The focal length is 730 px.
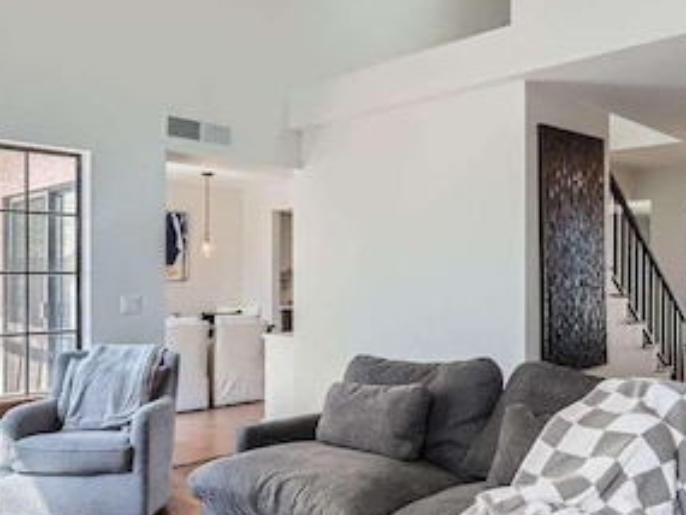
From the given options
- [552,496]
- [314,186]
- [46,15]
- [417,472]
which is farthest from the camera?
[314,186]

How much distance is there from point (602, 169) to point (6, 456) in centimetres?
394

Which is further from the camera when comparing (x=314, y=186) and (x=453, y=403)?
(x=314, y=186)

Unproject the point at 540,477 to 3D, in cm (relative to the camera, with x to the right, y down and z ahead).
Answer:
(66, 74, 235)

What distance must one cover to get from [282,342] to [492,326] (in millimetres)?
2174

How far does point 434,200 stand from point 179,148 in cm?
184

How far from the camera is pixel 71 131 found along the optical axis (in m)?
4.70

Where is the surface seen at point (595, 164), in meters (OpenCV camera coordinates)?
(1.63, -0.59, 4.55)

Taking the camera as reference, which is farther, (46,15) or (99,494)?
(46,15)

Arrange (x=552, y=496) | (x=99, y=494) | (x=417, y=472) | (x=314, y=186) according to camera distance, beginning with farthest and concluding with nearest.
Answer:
(x=314, y=186) → (x=99, y=494) → (x=417, y=472) → (x=552, y=496)

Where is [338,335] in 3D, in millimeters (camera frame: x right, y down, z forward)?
(-18, 562, 5193)

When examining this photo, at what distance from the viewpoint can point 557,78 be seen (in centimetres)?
390

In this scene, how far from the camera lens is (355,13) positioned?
617cm

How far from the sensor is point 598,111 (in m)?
4.58

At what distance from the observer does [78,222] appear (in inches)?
190

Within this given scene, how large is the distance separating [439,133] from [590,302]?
1436 mm

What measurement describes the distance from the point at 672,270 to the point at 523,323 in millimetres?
3964

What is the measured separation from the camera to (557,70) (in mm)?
3781

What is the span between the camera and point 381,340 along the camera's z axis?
4852mm

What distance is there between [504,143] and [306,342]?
2198 millimetres

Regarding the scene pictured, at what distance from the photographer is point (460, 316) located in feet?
14.2

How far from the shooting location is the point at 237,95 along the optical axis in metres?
5.40
